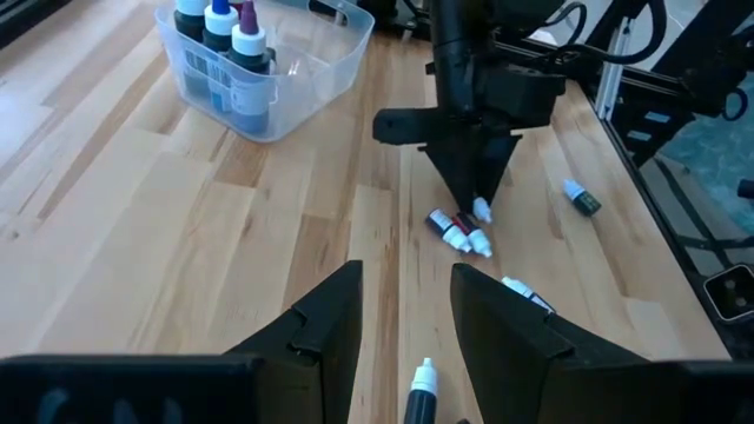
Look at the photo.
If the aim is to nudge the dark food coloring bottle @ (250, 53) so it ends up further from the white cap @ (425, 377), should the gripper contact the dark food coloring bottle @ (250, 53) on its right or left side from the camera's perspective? right
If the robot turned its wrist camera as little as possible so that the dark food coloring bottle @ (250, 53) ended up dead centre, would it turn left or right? left
